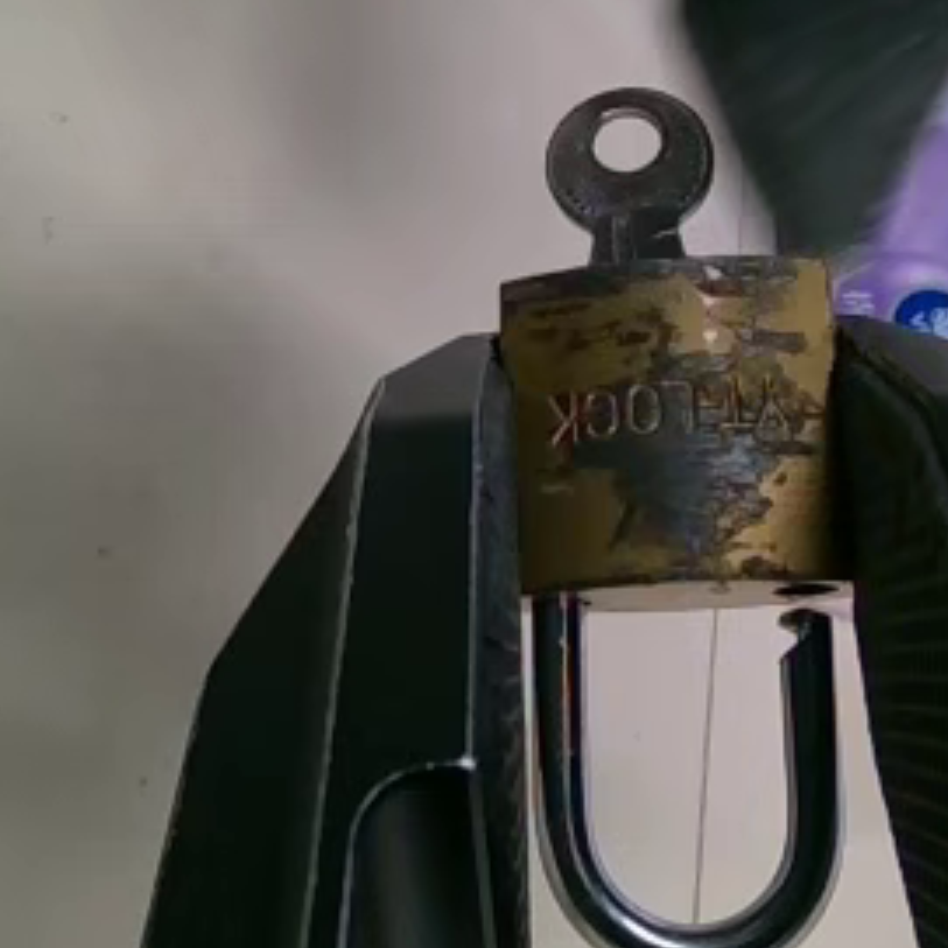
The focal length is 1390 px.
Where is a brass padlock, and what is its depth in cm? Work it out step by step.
Position in the image: (669, 372)
Edge pixels: (501, 355), (830, 342)
Size in pixels = √((830 − 501)² + (355 − 342)²) = 329 px
Physical size ≈ 2.2 cm
Distance from the camera = focal length × physical size ÷ size in pixels = 1390 × 2.2 ÷ 329 = 9.3 cm
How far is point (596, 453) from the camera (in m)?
0.090
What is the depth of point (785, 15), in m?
0.110
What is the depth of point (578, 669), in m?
0.096
